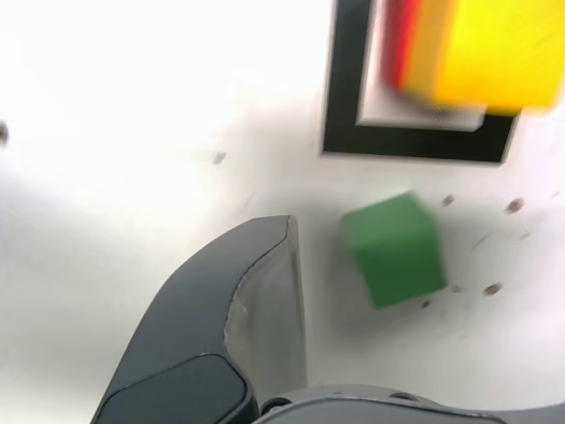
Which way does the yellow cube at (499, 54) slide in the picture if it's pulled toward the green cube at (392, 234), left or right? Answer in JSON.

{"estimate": "left"}

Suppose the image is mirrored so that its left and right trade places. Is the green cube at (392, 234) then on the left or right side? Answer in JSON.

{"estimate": "left"}

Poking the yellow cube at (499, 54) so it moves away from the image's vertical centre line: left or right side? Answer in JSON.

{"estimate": "left"}

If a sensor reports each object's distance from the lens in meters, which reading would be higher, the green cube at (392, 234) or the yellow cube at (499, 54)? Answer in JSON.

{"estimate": "the green cube"}

